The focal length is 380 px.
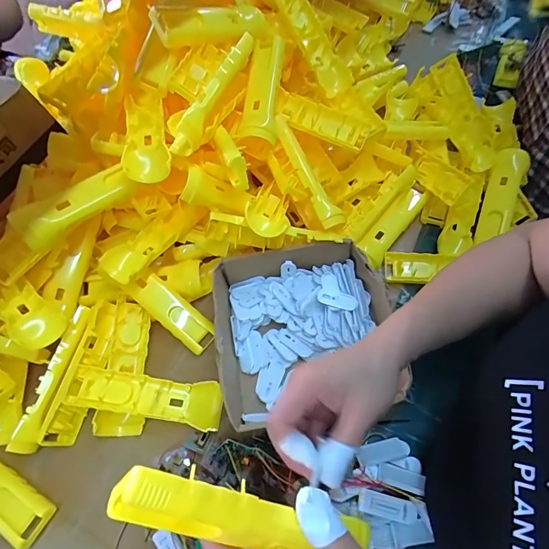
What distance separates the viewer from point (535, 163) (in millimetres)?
567

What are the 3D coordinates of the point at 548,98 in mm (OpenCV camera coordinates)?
(384, -247, 533)

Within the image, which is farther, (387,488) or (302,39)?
(302,39)

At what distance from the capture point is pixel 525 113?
1.951 feet

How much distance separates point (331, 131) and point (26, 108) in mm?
367

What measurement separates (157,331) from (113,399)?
0.108 meters

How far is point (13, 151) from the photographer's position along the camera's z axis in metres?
0.437

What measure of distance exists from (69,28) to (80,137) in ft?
0.628

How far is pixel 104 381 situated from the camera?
0.413m

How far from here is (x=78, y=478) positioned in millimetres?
412

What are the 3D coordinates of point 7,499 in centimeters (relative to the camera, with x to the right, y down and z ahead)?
(-26.8, 22.5, 38.1)

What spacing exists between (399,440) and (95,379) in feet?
1.093

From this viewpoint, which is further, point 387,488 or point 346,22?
point 346,22

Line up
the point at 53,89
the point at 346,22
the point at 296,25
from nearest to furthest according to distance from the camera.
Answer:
the point at 53,89
the point at 296,25
the point at 346,22

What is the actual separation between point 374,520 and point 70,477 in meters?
0.323

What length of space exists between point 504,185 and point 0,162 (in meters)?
0.646

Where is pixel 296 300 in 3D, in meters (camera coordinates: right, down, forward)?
(0.028, 0.032, 0.478)

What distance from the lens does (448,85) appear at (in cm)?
62.9

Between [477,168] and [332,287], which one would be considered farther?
[477,168]

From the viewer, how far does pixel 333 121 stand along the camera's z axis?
50.3cm

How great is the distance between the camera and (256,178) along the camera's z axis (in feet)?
1.891

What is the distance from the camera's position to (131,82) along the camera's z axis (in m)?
0.421

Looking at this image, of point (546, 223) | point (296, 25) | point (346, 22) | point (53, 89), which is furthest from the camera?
point (346, 22)
